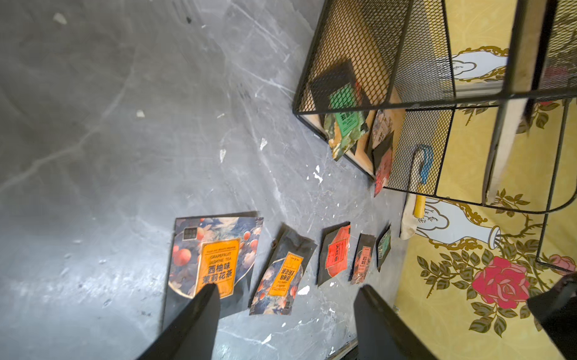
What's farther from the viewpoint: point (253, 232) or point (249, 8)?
point (253, 232)
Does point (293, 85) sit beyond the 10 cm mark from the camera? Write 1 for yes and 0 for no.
1
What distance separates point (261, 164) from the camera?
20.5 cm
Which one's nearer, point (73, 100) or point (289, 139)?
point (73, 100)
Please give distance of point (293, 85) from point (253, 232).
14.5 cm
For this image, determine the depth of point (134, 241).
13.7 cm
